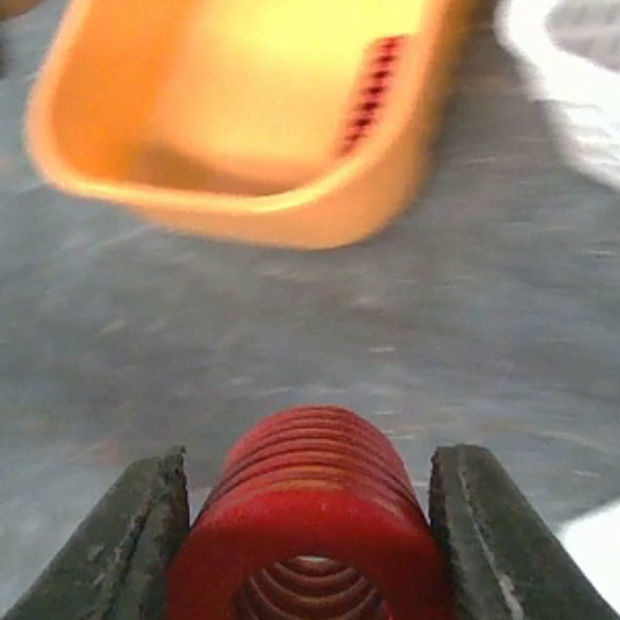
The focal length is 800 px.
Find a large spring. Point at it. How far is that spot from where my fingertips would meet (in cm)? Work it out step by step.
Where the fingertips would meet: at (290, 494), depth ≈ 9.6 cm
Large spring: at (310, 604), depth ≈ 9.6 cm
Forward = object depth − fingertip depth = 9.6 − 9.6 = 0.0 cm
Right of the fingertips ≈ 0.2 cm
Down from the fingertips ≈ 1.4 cm
Total distance = √(forward² + right² + down²) = √(0.0² + 0.2² + 1.4²) = 1.4 cm
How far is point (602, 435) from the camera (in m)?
0.258
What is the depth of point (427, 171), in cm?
32.3
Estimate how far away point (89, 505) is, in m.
0.317
